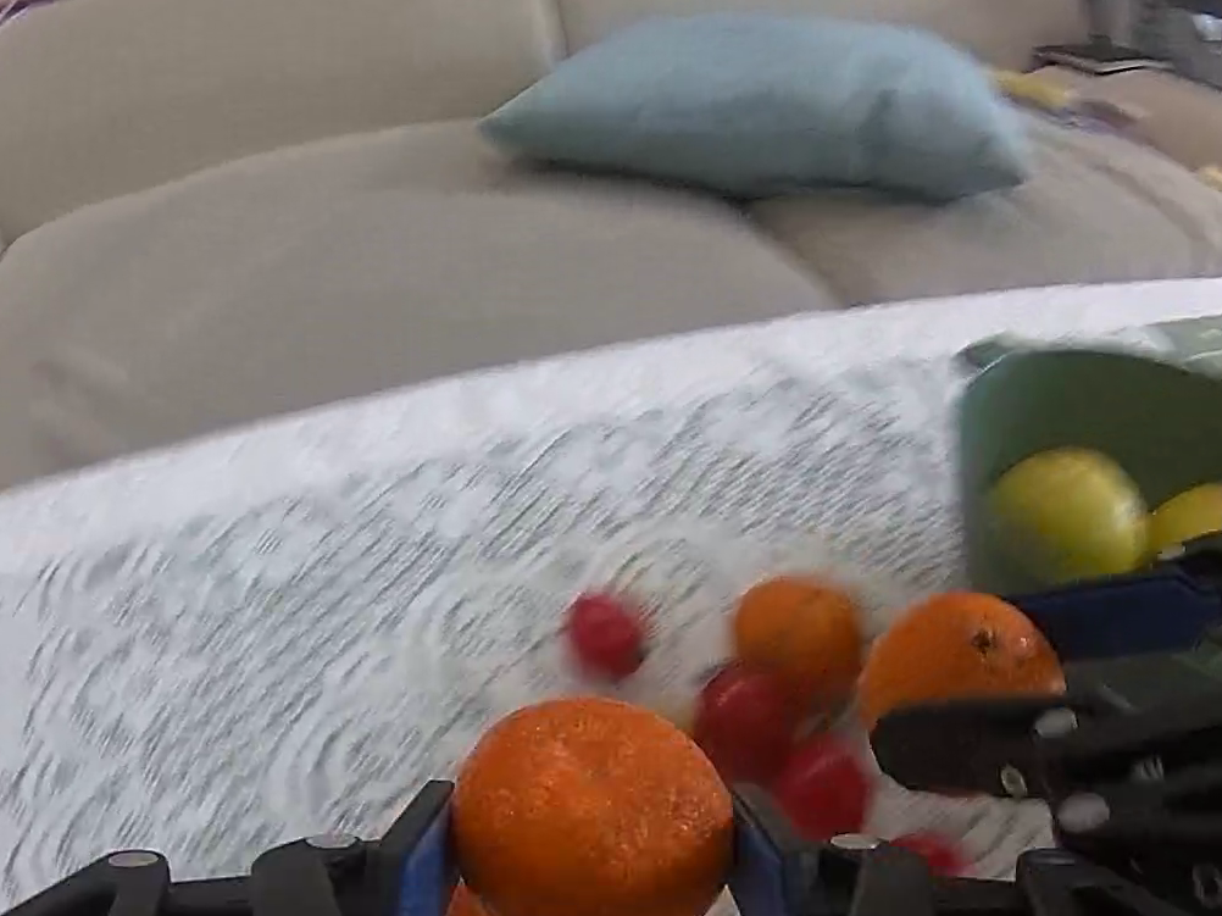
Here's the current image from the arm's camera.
Depth reading at the green bowl?
(A) 7.3 cm
(B) 33.1 cm
(C) 15.5 cm

(B) 33.1 cm

For the log: distance between the blue cushion located at (734, 106) and the small red fruit located at (606, 628)?
(A) 77.2 cm
(B) 53.4 cm
(C) 36.9 cm

(B) 53.4 cm

need width of the small red fruit located at (606, 628)
(A) 2.8 cm
(B) 1.0 cm
(C) 0.6 cm
(D) 1.7 cm

(A) 2.8 cm

